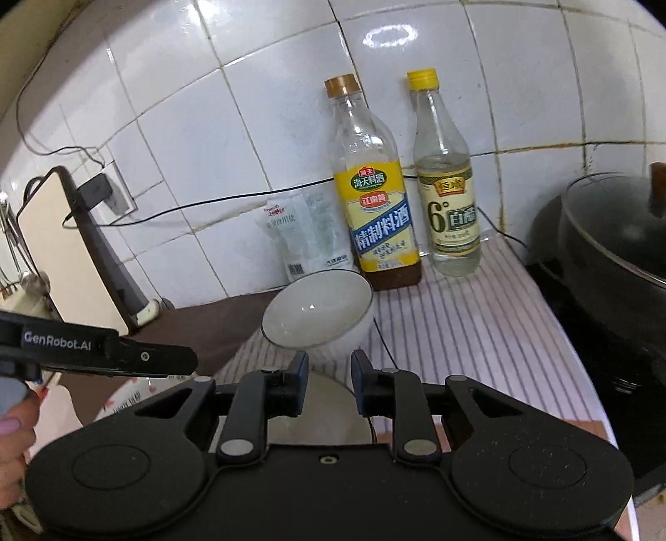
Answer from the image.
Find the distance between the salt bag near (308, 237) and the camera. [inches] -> 15.2
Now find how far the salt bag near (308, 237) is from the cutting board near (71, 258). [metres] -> 0.469
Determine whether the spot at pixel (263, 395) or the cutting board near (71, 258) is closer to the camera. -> spot at pixel (263, 395)
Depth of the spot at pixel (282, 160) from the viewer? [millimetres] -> 366
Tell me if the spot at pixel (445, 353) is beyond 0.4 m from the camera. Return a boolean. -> False
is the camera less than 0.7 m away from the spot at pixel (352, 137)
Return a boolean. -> True
